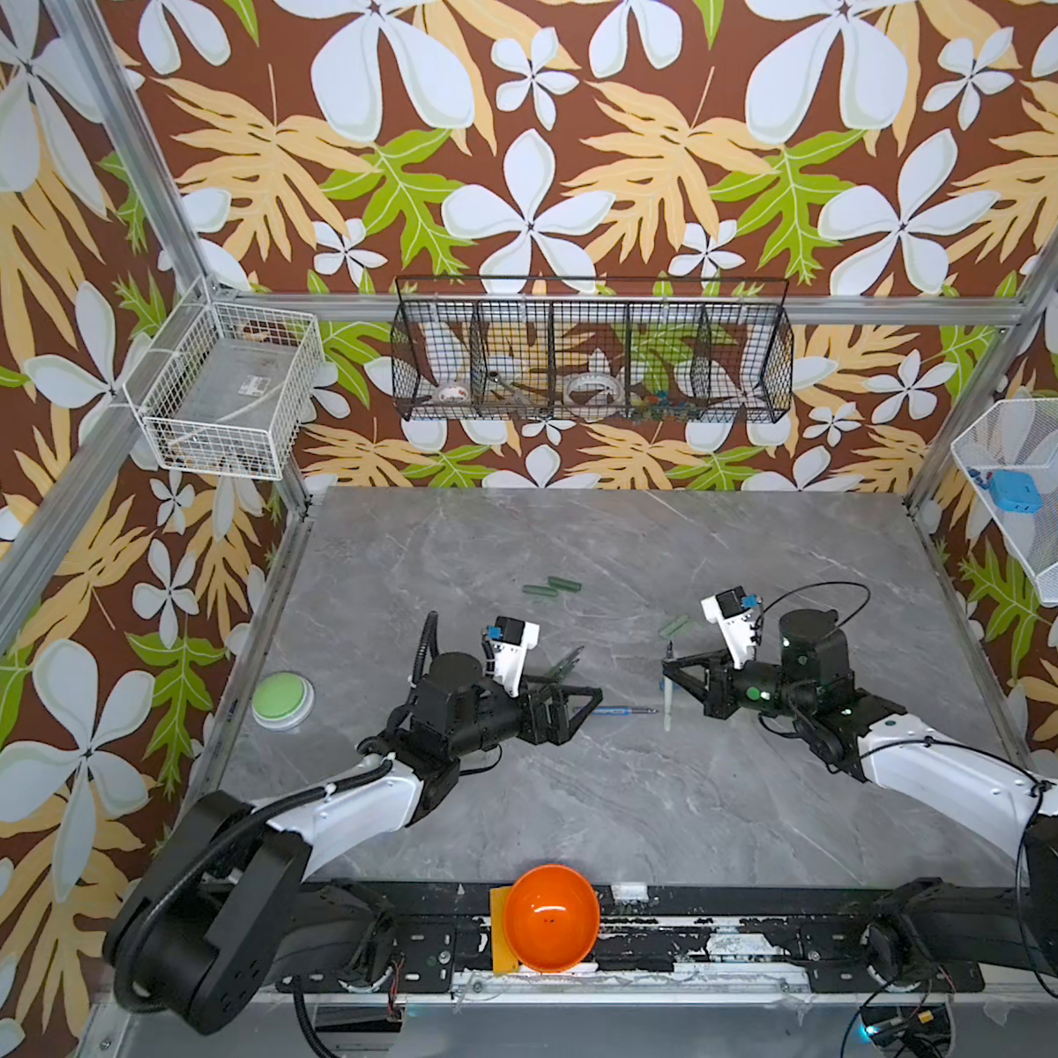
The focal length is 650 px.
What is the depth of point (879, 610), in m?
1.08
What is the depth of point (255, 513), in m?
1.13
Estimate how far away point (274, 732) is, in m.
0.93
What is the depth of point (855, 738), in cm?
62.4
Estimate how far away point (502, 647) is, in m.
0.77
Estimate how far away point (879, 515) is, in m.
1.22
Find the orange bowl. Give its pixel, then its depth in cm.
(553, 918), 77.8 cm
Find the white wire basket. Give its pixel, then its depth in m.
(227, 389), 0.871 m
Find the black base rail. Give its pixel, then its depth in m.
(799, 936), 0.767 m
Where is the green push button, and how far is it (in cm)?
(281, 700), 95.7 cm
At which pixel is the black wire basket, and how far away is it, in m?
(480, 353), 0.985 m
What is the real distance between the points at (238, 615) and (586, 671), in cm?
58.7
